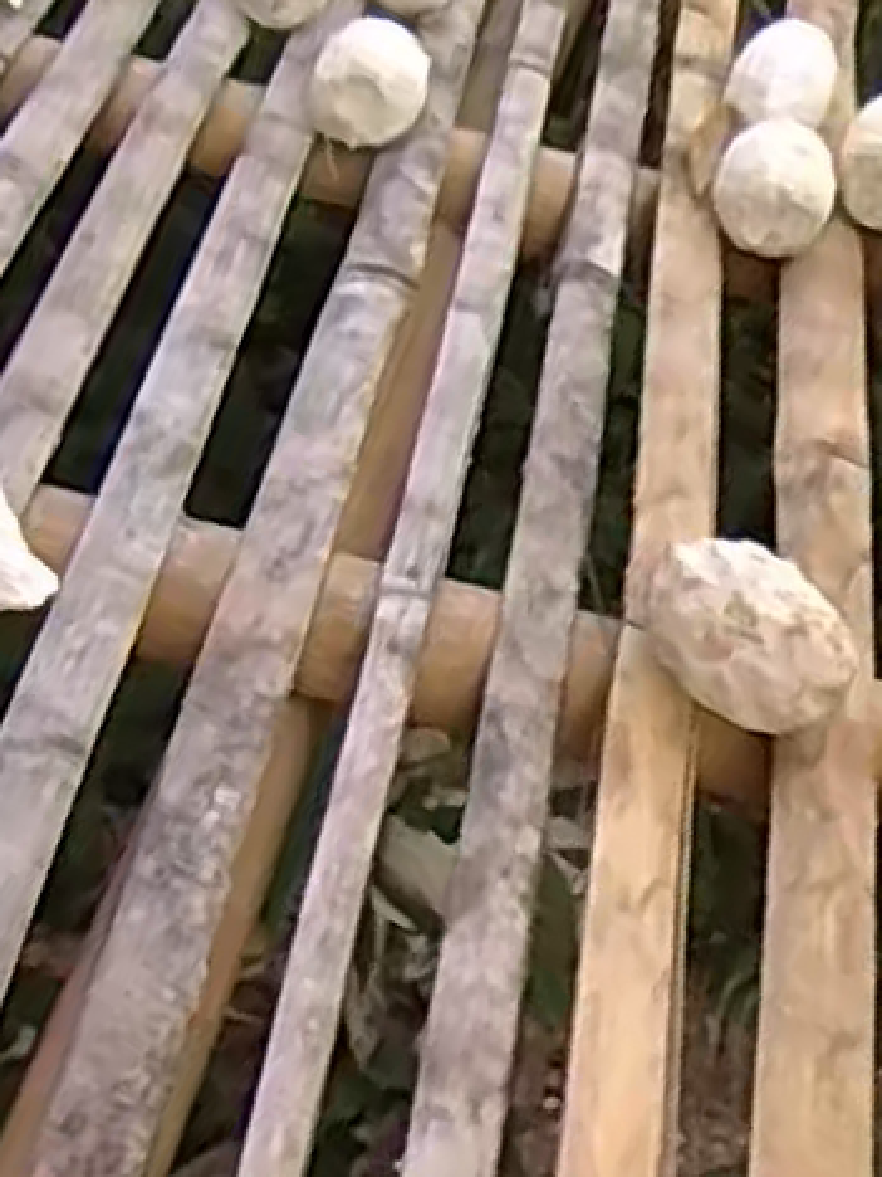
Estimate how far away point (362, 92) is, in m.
0.96
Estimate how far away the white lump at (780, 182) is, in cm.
93.4
